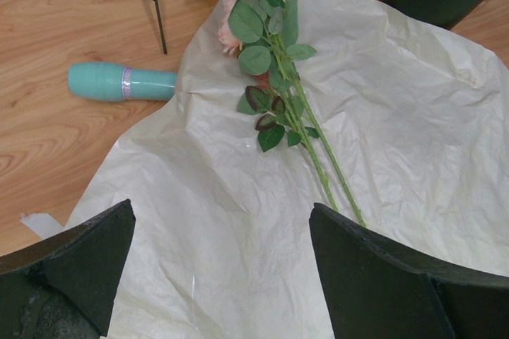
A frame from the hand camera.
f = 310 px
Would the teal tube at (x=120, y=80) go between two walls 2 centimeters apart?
No.
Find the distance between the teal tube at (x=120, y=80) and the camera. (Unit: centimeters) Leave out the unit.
33.9
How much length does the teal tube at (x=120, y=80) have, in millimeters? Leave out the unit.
119
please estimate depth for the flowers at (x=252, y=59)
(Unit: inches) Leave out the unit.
12.8
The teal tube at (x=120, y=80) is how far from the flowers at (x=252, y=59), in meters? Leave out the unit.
0.147
